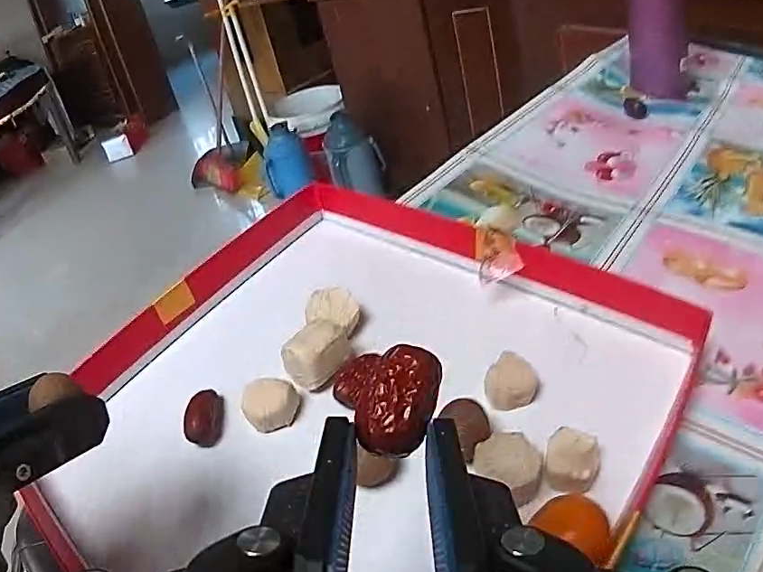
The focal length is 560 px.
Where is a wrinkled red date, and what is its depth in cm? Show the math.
Location: (398, 398)
Opposite edges: (376, 452), (419, 347)
Span in pixels = √((419 - 376)² + (452 - 347)²) = 113 px
Real span ≈ 2.6 cm
Distance = focal length × real span / span in pixels = 560 × 2.6 / 113 = 12.9 cm
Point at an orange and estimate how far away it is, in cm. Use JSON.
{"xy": [569, 516], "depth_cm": 17.0}
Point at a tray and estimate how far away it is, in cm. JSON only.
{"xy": [614, 349], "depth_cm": 25.6}
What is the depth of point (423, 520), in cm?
20.5
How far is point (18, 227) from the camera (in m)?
2.59
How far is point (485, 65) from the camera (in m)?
1.46
